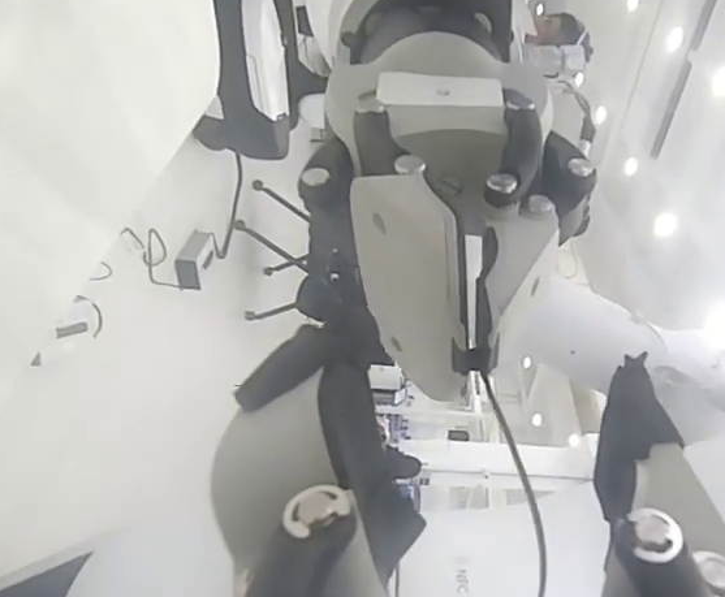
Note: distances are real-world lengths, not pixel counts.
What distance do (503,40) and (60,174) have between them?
0.30 m

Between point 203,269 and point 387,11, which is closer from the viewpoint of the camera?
point 387,11

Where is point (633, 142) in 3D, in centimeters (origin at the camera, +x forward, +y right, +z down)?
(605.1, 294.1, -165.8)

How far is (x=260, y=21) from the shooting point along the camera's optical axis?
236.3 cm

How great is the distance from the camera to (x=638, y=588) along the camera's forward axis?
2.68 inches

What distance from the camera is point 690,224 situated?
5.15 metres

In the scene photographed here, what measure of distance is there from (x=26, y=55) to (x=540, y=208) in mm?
342

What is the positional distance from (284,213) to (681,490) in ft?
13.29

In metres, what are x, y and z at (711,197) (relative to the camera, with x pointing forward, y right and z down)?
(4.939, 3.218, -0.943)

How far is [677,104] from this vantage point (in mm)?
5506

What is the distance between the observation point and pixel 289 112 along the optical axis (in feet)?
8.58

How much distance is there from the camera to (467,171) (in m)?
0.18

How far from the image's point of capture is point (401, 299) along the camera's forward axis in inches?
5.79

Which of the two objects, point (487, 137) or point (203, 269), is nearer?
point (487, 137)

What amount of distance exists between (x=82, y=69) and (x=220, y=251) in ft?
8.58

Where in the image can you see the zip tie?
(543, 566)

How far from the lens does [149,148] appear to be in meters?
0.55

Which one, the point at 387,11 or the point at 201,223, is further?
the point at 201,223
